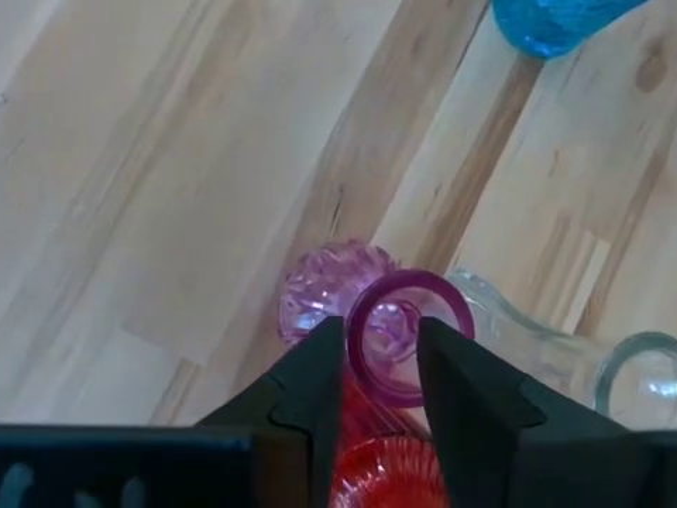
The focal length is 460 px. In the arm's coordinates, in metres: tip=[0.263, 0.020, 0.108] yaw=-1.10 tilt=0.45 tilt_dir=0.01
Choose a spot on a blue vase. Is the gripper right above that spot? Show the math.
Blue vase: pixel (545, 26)
Where the gripper would land: (314, 308)
Offset right in the image ≈ 0.115 m
Offset up in the image ≈ 0.144 m
Image right, in the arm's axes = (cos(yaw), sin(yaw)) = (cos(-1.10), sin(-1.10)) = (0.454, -0.891)
Image up, in the arm's axes = (-sin(yaw), cos(yaw)) = (0.891, 0.454)
Move = offset right × image right + offset up × image up = 0.115 × (0.454, -0.891) + 0.144 × (0.891, 0.454) = (0.181, -0.037) m
Target = tip + move = (0.263, 0.020) + (0.181, -0.037) = (0.444, -0.017) m
Length of the move = √(0.181² + (-0.037)²) = 0.185 m
Lined up (within 0.02 m)? 0.185 ≥ 0.02, so no
